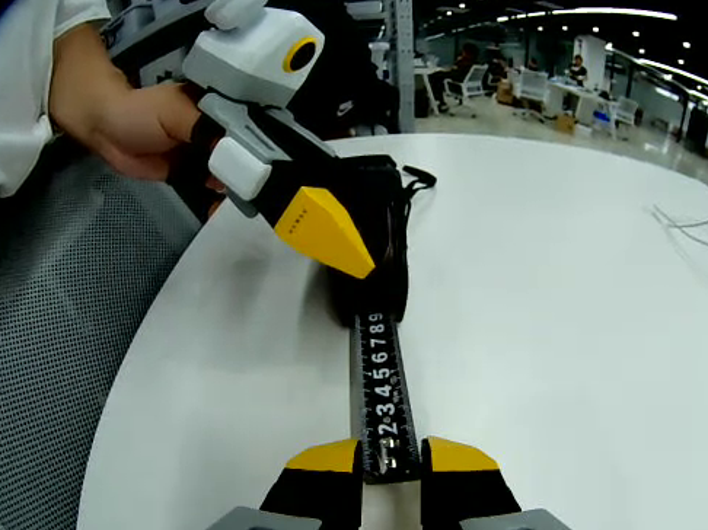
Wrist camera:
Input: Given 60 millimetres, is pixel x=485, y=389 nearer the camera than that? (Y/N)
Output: N
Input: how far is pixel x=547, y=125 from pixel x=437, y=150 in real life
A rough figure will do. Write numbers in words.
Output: three thousand nine hundred nineteen millimetres
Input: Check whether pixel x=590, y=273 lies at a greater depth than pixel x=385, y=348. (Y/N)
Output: Y
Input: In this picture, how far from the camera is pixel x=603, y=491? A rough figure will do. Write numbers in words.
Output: seventy-nine millimetres
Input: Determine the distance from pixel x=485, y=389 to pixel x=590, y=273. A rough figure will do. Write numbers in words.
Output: one hundred forty-two millimetres
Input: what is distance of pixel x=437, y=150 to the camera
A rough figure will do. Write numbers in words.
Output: four hundred thirty-eight millimetres
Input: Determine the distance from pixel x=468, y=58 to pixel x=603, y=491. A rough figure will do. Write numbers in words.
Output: five thousand six hundred nine millimetres
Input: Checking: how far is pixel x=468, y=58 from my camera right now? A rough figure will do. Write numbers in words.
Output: four thousand fifty-six millimetres
